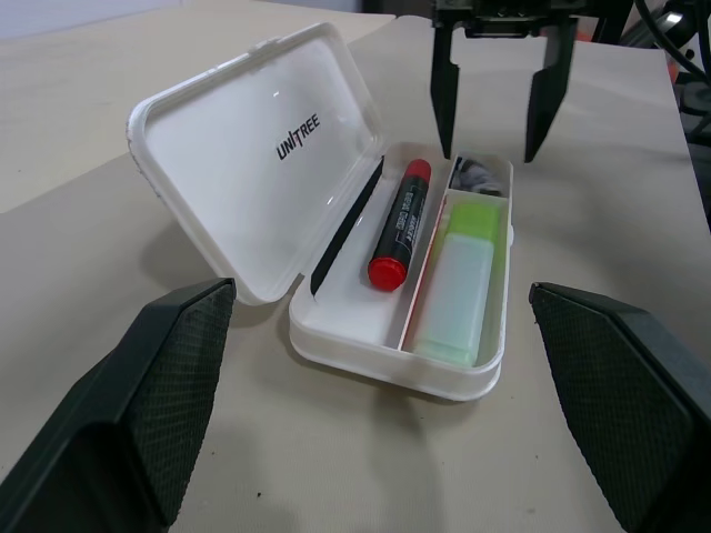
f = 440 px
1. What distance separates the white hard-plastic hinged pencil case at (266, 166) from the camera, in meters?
0.201
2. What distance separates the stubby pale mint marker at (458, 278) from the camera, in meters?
0.203
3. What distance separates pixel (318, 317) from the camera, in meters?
0.199
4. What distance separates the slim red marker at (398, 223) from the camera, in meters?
0.229
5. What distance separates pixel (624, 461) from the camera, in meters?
0.068
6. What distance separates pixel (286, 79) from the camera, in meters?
0.229
